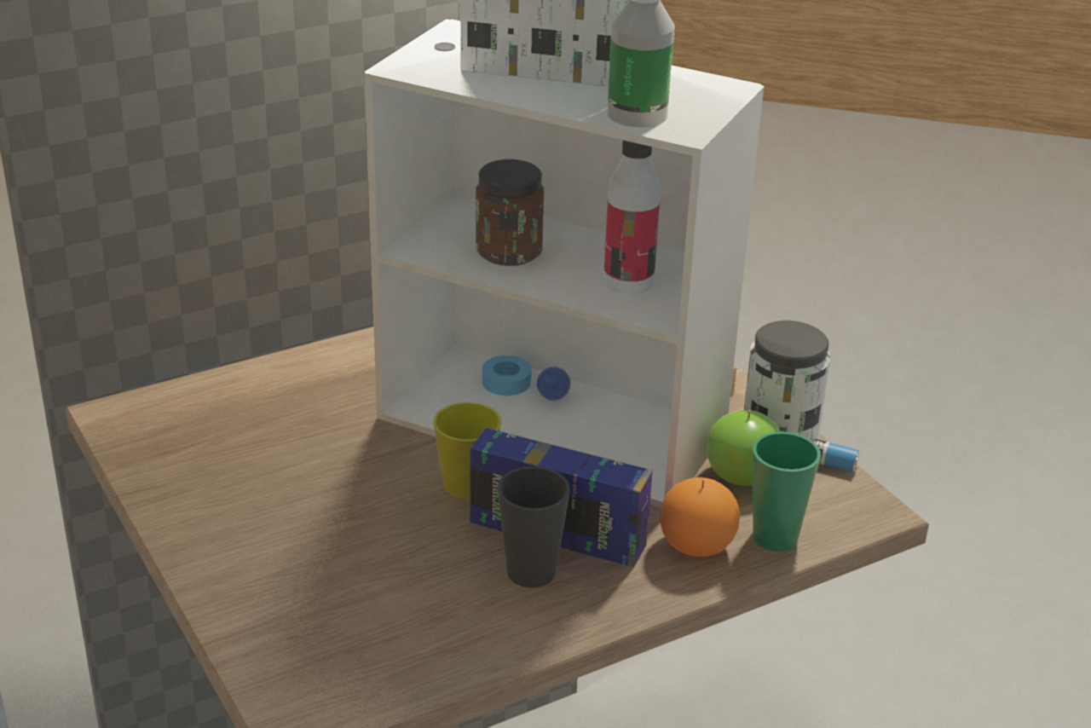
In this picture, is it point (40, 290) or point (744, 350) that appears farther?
point (744, 350)

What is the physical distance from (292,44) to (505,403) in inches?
18.71

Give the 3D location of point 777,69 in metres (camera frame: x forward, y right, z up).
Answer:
(4.691, 0.674, 0.854)

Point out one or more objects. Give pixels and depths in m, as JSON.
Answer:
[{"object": "coin", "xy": [444, 46], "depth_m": 1.684}, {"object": "cup", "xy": [459, 441], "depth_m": 1.678}]

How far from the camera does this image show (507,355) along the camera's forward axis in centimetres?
194.3

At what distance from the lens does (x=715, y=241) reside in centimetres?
161.2

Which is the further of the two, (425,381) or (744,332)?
(744,332)

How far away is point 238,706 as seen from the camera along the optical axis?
1.464 m

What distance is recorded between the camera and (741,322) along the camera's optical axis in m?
3.687

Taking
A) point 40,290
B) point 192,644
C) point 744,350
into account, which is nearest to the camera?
point 192,644

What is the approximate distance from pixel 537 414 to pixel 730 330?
9.91 inches

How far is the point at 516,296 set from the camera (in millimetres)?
1676

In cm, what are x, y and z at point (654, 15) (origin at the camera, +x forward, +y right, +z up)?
(148.5, 10.0, 32.0)

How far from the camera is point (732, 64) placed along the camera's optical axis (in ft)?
15.467

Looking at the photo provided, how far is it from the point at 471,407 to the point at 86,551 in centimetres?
61.3

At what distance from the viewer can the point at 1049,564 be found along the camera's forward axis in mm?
2989

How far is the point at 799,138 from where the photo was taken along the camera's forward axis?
14.886 ft

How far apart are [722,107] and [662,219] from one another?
0.669 ft
